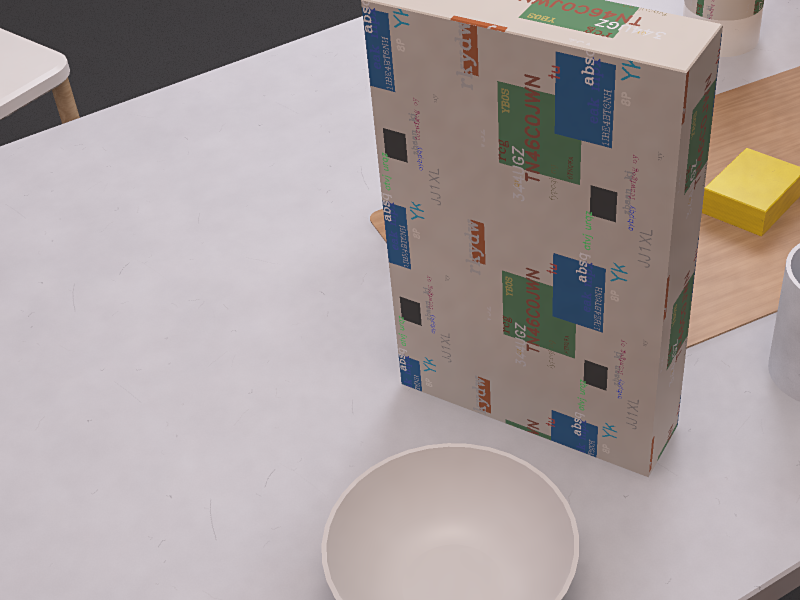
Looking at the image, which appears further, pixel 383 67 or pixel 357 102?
pixel 357 102

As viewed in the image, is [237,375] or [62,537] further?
[237,375]

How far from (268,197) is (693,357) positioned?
15.84 inches

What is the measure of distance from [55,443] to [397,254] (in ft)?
0.944

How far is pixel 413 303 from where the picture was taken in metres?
0.828

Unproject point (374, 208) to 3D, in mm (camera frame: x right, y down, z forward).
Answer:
(-22, -79, 1054)

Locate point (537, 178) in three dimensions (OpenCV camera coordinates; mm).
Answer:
(79, -70, 699)

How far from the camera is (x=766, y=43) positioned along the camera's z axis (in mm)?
1207

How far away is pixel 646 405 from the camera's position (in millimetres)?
768

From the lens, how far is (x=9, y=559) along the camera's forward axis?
0.800m

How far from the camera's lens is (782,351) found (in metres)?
0.842

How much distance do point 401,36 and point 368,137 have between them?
0.449m

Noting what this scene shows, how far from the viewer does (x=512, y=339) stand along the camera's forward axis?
797 millimetres

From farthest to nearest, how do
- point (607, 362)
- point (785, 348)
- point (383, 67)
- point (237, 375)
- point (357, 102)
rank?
point (357, 102) > point (237, 375) > point (785, 348) > point (607, 362) > point (383, 67)

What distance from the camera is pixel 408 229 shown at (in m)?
0.784

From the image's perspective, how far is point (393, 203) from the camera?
30.57 inches

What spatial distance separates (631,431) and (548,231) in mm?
157
